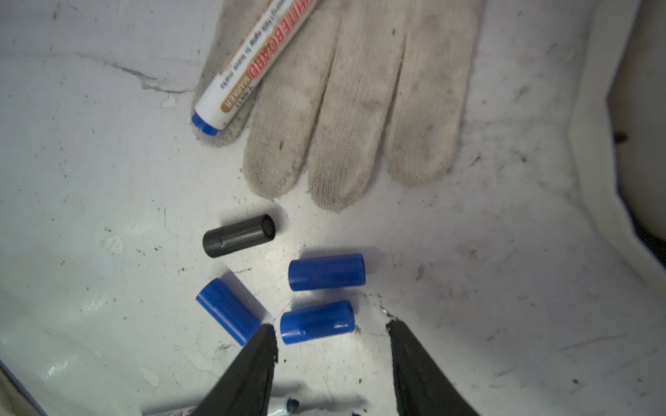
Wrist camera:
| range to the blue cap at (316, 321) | 10.9 cm |
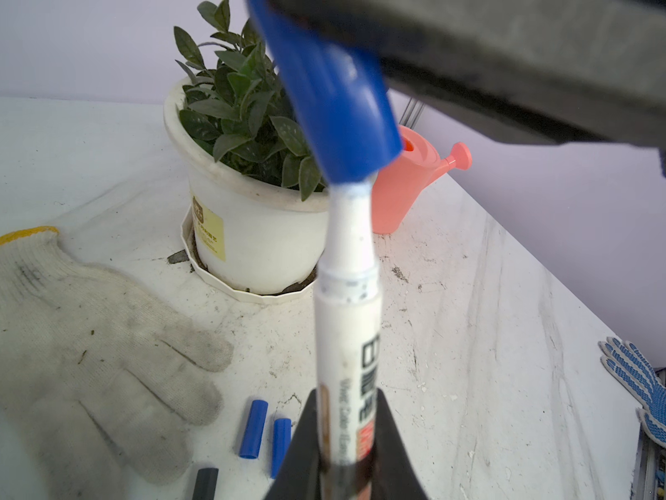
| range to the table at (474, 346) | 34.5 cm |
